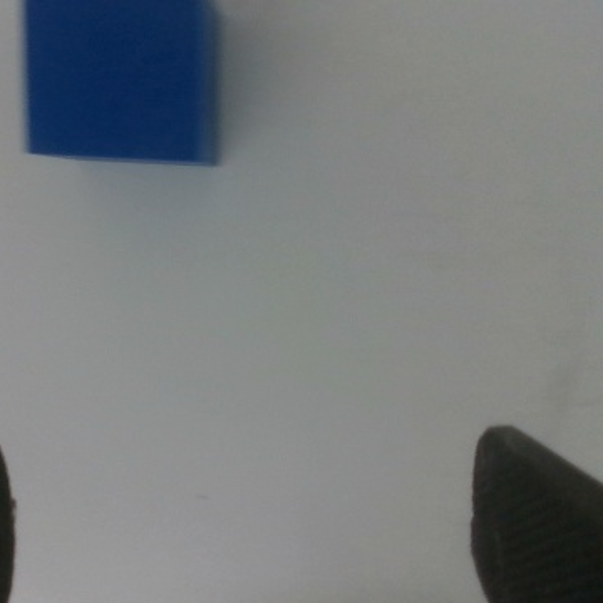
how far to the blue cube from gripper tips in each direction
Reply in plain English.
To get to the blue cube: 0.03 meters to the left, 0.06 meters up and 0.12 meters forward.

